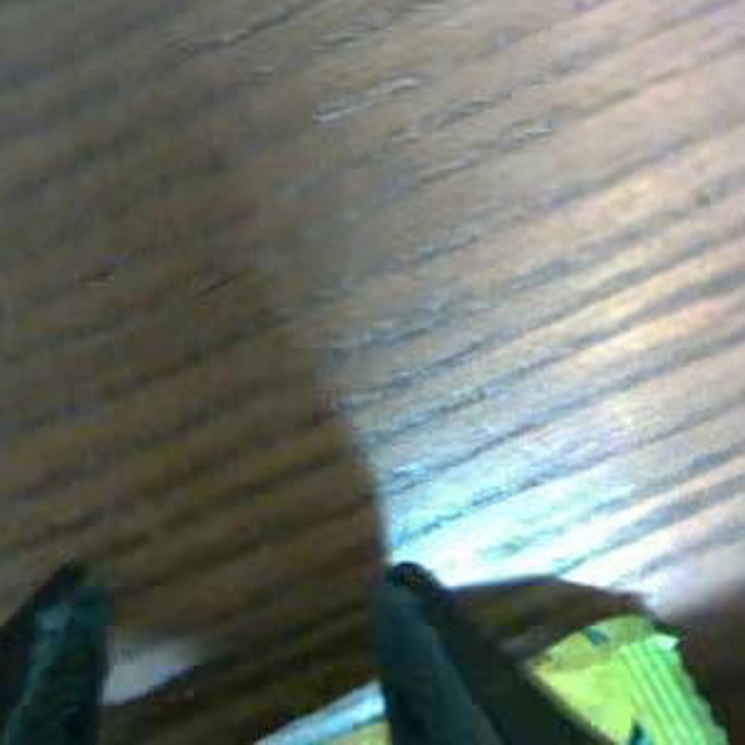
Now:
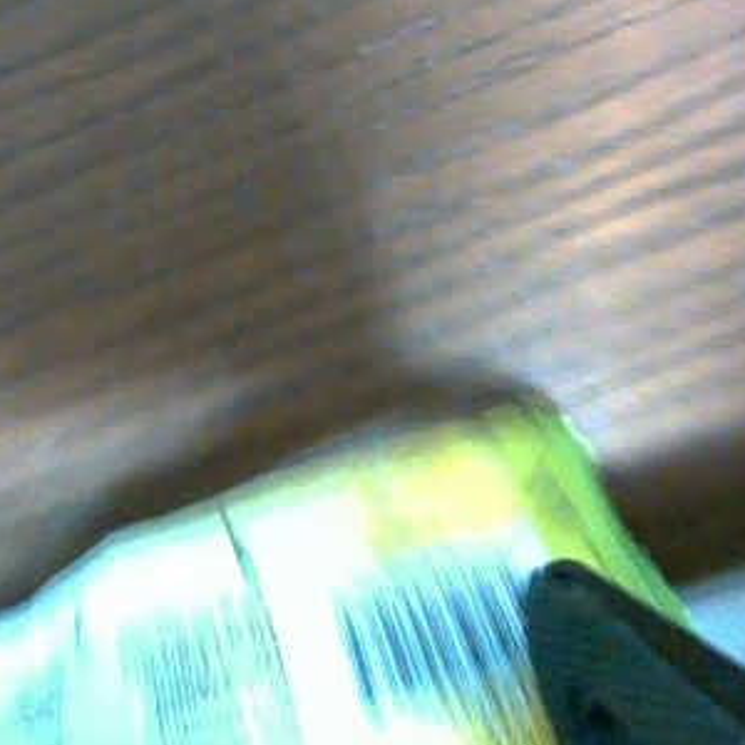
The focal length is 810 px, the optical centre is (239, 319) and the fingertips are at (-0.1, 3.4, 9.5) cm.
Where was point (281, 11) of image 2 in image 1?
[216, 71]
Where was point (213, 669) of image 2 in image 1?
out of view
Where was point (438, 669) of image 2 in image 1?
out of view
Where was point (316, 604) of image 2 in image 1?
out of view
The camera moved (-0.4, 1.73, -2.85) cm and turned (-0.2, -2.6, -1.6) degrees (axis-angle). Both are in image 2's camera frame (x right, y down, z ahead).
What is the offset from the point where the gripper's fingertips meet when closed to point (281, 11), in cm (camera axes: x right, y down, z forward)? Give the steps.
Same point in image 1: (216, 71)
Lens distortion: small
Corrected for the turn = (216, 71) rotated by (0.2, 2.6, 1.6) degrees = (260, 68)
Shift in y = 68 - 11 = 57 px
Pixels from centre = 68 - 319 = -251 px
Depth = (focal length * move down - pixels from centre * move ahead) / shift = (810 * 1.73 - (-251) * (-2.85)) / 57 = (1401.3 - 715.35) / 57 = 685.95 / 57 = 12.0 cm
Right of the camera = (x - centre x) * depth / focal length = (281 - 239) * 12.0 / 810 = 0.6 cm
Down from the camera = (y - centre y) * depth / focal length = (11 - 319) * 12.0 / 810 = -4.6 cm
From the fingertips = (right, down, depth) - fingertips = (0.6, -4.6, 12.0) - (-0.1, 3.4, 9.5) = (0.7, -8.0, 2.5) cm
Between the fingers? no
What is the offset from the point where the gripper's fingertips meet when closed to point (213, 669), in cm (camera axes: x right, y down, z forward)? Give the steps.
Same point in image 1: out of view, so can't triangulate
Estimated depth ~ 10.4 cm
Right of the camera = (x - centre x) * depth / focal length = (213 - 239) * 10.4 / 810 = -0.3 cm
Down from the camera = (y - centre y) * depth / focal length = (669 - 319) * 10.4 / 810 = 4.5 cm
From the fingertips = (right, down, depth) - fingertips = (-0.3, 4.5, 10.4) - (-0.1, 3.4, 9.5) = (-0.2, 1.1, 0.9) cm
Between the fingers? maybe
